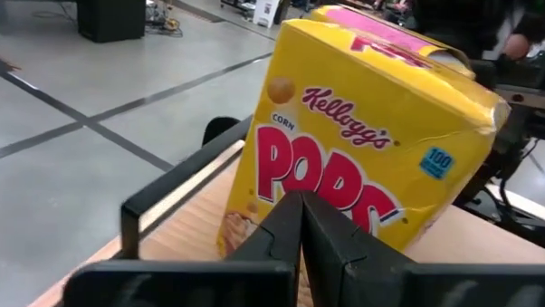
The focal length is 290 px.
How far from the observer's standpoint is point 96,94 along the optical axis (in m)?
2.03

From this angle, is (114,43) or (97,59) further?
(114,43)

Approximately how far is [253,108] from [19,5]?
258.7 cm

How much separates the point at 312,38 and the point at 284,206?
0.173 feet

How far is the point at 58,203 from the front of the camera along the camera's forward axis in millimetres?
1270

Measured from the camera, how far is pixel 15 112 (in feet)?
5.45

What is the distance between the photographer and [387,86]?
0.279ft

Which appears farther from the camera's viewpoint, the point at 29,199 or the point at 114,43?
the point at 114,43

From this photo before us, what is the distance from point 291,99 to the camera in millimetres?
100

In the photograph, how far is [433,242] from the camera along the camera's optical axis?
8.65 inches

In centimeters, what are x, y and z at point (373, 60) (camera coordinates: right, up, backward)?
(3.0, 2.8, -8.7)

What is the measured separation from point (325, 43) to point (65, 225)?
1.44 meters

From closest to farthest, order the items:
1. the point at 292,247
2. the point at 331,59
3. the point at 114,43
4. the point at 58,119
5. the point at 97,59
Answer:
the point at 292,247 → the point at 331,59 → the point at 58,119 → the point at 97,59 → the point at 114,43

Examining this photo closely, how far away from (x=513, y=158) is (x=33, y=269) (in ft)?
4.66

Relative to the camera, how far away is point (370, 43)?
0.10 m

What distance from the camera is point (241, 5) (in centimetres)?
515.4

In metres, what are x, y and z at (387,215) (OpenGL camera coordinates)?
(0.037, -0.020, -0.094)

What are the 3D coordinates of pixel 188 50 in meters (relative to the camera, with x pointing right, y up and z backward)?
(-0.912, 1.127, -3.198)

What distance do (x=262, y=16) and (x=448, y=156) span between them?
537.5cm

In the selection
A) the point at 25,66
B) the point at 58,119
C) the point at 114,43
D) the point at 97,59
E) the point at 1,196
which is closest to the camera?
the point at 1,196

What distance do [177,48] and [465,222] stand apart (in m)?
3.36

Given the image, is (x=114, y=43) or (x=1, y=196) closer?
(x=1, y=196)

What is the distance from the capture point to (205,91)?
8.288ft
